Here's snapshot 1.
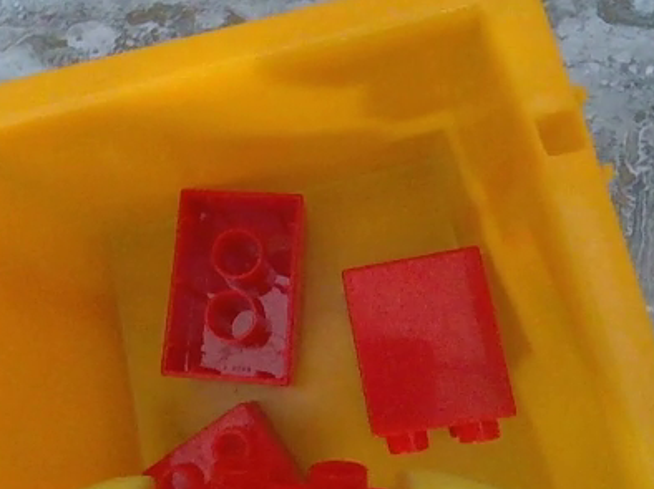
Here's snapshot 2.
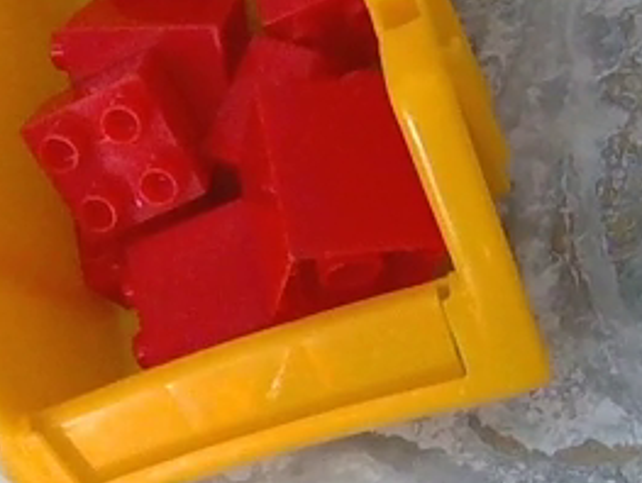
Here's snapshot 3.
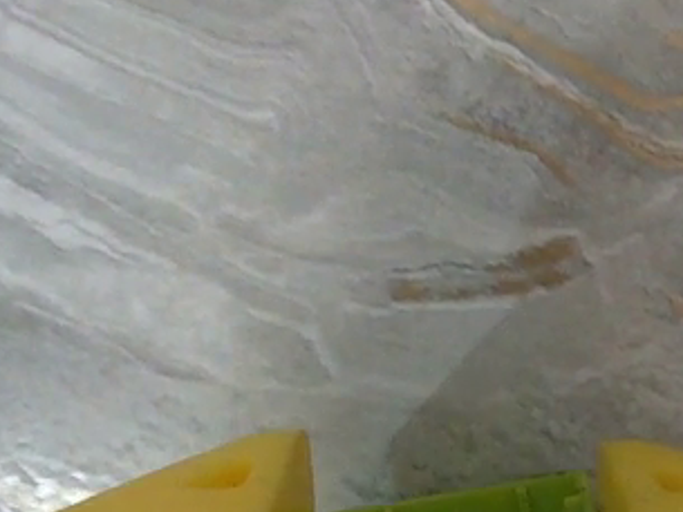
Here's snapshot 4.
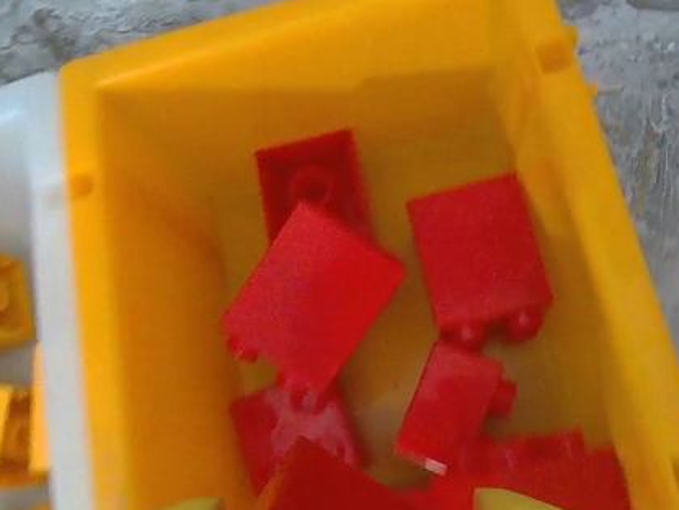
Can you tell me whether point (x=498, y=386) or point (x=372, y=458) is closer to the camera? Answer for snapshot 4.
point (x=498, y=386)
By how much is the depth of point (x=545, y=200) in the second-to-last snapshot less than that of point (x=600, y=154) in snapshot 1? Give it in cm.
8.3 cm
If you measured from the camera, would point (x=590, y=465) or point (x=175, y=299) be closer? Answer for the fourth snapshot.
point (x=590, y=465)
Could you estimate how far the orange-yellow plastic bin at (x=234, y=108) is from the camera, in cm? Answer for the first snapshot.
approx. 12.7 cm
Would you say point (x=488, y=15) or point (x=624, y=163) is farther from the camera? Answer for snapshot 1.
point (x=624, y=163)
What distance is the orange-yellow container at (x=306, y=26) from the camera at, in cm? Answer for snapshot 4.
approx. 15.4 cm
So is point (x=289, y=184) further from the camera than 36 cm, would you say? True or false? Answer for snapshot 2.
false
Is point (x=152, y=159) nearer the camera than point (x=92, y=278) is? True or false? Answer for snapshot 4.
false
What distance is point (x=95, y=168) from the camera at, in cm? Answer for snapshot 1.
approx. 13.6 cm
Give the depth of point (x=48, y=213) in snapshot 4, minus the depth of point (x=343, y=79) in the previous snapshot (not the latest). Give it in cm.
4.6 cm
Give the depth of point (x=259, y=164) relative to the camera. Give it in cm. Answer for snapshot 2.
approx. 19.1 cm
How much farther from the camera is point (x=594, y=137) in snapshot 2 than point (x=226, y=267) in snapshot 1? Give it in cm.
6.4 cm
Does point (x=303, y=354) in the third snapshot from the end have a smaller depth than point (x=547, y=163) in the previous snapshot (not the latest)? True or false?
false
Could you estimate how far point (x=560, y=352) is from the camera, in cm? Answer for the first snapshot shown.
approx. 11.8 cm
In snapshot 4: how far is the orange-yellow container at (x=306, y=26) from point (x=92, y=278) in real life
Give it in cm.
approx. 7.7 cm
